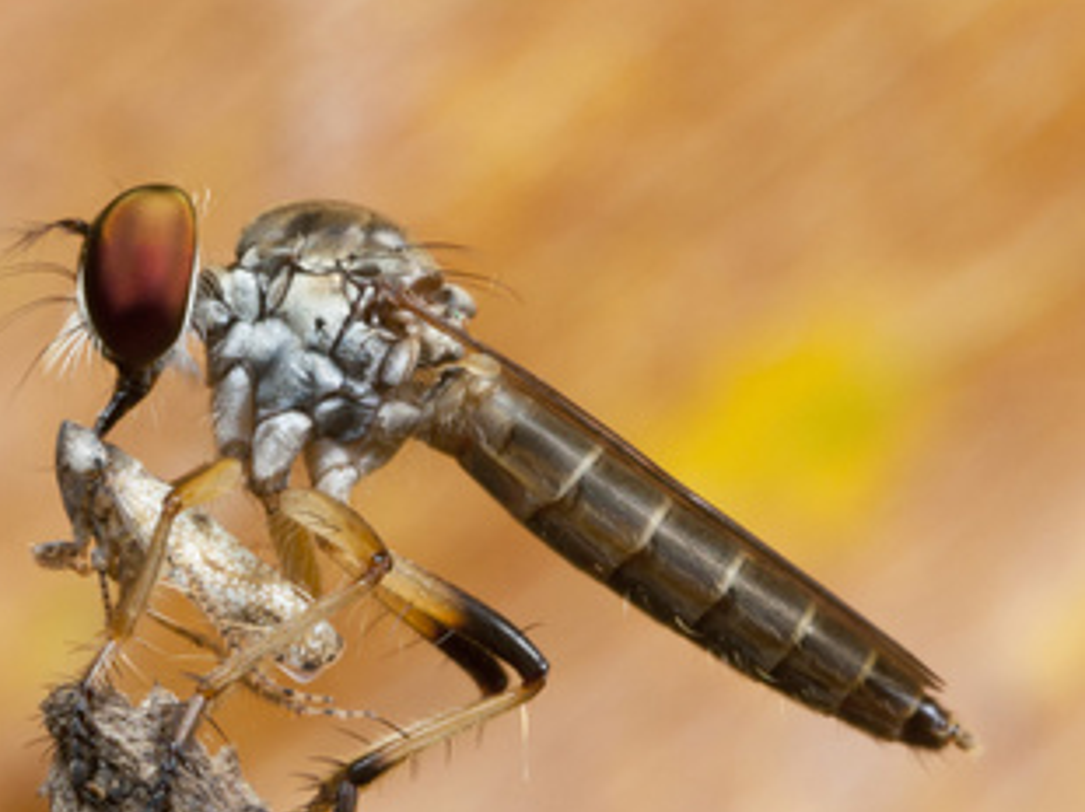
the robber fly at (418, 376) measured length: 14 millimetres.
